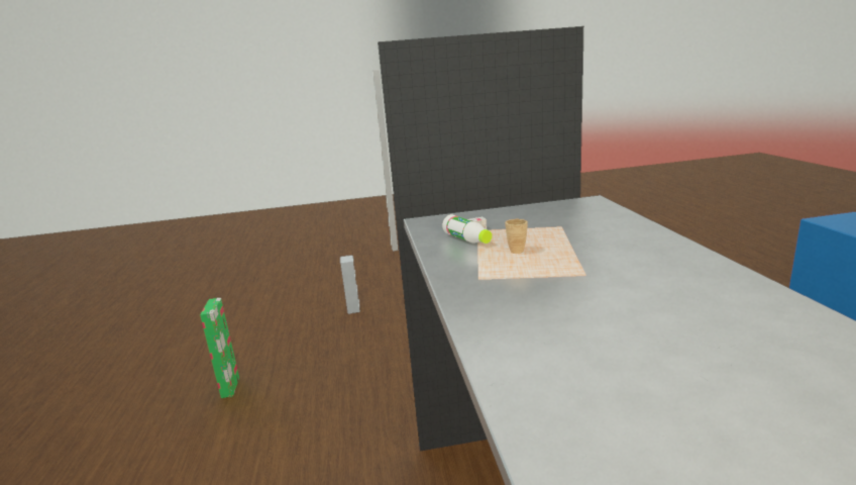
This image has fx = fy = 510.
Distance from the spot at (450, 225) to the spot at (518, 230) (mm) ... 198 mm
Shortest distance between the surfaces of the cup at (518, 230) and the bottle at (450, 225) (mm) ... 47 mm
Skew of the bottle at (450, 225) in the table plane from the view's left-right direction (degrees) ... 56 deg
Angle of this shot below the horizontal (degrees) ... 19 deg
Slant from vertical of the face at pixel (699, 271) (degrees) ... 90 deg
